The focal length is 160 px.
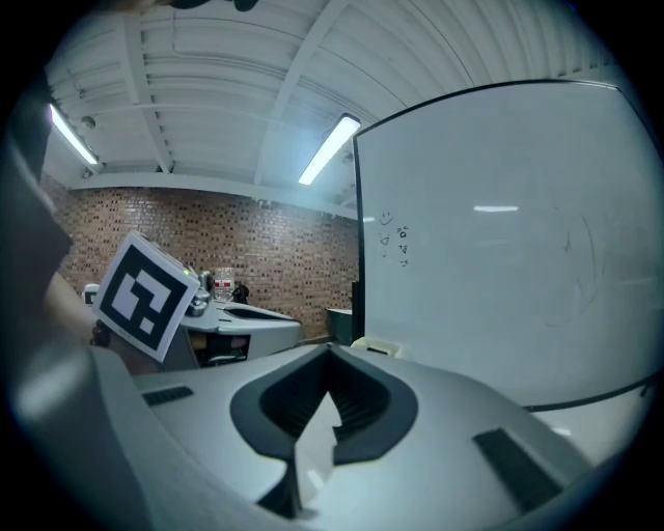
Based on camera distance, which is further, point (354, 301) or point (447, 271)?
point (354, 301)

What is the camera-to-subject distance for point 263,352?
127 millimetres

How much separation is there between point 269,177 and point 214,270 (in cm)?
164.8

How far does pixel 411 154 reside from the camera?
1.237 feet

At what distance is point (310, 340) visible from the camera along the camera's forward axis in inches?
99.35

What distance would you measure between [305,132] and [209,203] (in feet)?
5.59

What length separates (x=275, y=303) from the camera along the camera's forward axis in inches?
90.61

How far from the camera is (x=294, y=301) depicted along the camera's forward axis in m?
2.46

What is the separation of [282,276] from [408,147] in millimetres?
2326

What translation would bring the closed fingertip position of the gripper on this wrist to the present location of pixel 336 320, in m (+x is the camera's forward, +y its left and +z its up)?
(2.514, -0.076, -0.932)

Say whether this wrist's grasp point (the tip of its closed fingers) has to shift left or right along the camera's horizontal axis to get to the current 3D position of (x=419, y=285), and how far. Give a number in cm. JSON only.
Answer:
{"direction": "right", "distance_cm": 21.9}

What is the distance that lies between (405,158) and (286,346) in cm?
53.7

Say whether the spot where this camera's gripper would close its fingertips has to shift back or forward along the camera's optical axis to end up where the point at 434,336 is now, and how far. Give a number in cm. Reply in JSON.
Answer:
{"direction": "forward", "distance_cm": 20.7}

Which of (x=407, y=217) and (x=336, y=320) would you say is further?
(x=336, y=320)

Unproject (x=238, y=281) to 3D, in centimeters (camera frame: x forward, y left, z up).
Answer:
(205.2, 136.1, -25.1)

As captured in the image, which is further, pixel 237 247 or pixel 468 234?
pixel 237 247

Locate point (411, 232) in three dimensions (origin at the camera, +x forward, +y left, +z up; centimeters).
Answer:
(37.6, -20.3, 8.1)

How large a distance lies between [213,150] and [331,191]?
2.08 metres

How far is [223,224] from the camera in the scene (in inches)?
78.96

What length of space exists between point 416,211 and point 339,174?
2494 mm

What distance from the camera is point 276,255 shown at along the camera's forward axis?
238.3 centimetres

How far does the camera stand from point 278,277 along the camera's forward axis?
2370mm

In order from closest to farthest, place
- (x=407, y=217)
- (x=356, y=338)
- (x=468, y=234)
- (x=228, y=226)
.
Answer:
(x=468, y=234), (x=407, y=217), (x=356, y=338), (x=228, y=226)

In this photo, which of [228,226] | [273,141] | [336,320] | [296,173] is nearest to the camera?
[273,141]

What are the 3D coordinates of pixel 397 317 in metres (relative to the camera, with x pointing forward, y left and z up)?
(0.379, -0.169, -0.140)

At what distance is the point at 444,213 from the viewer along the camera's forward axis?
32.2 centimetres

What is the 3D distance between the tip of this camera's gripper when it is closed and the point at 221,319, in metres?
0.10
